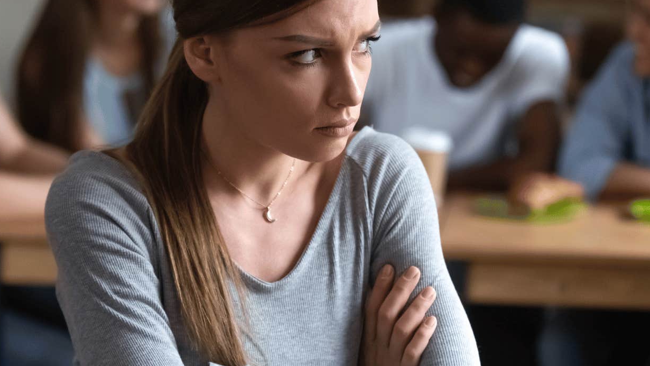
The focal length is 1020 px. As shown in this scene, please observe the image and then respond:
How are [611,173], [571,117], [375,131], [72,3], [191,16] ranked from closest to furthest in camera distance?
[191,16], [375,131], [611,173], [72,3], [571,117]

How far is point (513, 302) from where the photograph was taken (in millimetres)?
1854

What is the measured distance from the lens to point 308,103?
3.42 feet

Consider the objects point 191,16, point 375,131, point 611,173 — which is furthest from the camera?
point 611,173

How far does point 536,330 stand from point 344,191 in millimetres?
1281

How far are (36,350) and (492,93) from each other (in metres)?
1.29

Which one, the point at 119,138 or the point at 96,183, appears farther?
the point at 119,138

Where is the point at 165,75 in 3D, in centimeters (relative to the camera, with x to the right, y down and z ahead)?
(-19, -13, 120)

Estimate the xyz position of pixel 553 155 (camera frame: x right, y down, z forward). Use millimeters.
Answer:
(580, -71, 2588)

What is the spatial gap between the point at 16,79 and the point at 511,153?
4.38 ft

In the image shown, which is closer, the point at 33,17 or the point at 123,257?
the point at 123,257

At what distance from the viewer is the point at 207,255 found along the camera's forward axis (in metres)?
1.11

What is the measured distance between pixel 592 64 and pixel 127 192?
112 inches

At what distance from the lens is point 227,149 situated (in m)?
1.18

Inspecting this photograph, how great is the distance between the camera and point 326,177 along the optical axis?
1.24 metres

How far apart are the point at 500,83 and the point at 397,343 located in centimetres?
161

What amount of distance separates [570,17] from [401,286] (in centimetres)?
279

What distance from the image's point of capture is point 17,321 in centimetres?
219

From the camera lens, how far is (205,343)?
109cm

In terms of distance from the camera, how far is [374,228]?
3.91ft

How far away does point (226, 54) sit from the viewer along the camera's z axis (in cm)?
106

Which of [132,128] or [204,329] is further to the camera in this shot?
[132,128]

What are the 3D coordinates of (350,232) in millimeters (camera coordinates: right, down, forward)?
(29, 57, 1187)
